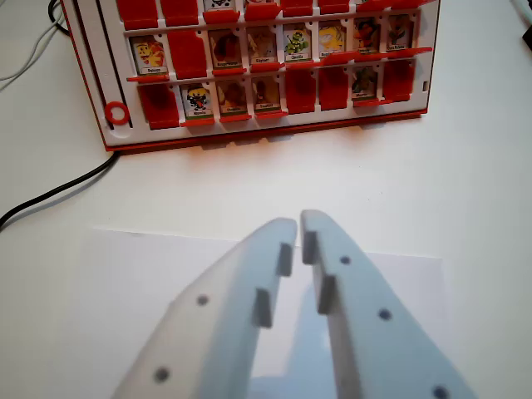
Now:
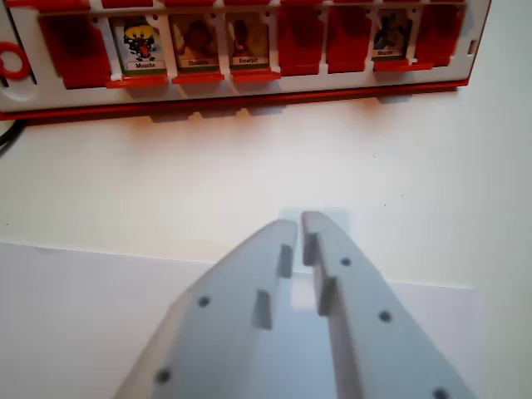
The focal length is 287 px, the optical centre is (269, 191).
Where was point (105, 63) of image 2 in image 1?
[175, 112]
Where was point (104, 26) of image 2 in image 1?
[176, 90]
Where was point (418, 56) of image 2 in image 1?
[385, 95]
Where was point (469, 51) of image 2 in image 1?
[423, 89]
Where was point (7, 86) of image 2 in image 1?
[113, 129]
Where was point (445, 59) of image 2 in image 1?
[405, 96]
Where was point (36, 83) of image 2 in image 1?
[132, 126]
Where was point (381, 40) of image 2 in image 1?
[357, 86]
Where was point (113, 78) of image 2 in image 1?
[180, 121]
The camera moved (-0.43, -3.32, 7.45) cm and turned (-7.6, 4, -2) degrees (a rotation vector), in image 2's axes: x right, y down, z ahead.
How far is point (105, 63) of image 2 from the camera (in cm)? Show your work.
In image 1: (175, 112)
Lens distortion: small
Without the rotation = (175, 112) rotated by (7.6, -4, 2) degrees = (151, 63)
Shift in x = 151 − 105 = 46 px
Pixels from centre = 151 − 269 = -118 px
Depth = (focal length × move right − pixels from centre × move ahead) / shift = (287 × (-0.43) − (-118) × 7.45) / 46 = (-123.41 − (-879.1)) / 46 = 755.69 / 46 = 16.4 cm
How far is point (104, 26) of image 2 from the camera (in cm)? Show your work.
In image 1: (176, 90)
Lens distortion: small
Without the rotation = (176, 90) rotated by (7.6, -4, 2) degrees = (152, 38)
Shift in x = 152 − 104 = 48 px
Pixels from centre = 152 − 269 = -117 px
Depth = (focal length × move right − pixels from centre × move ahead) / shift = (287 × (-0.43) − (-117) × 7.45) / 48 = (-123.41 − (-871.65)) / 48 = 748.24 / 48 = 15.6 cm
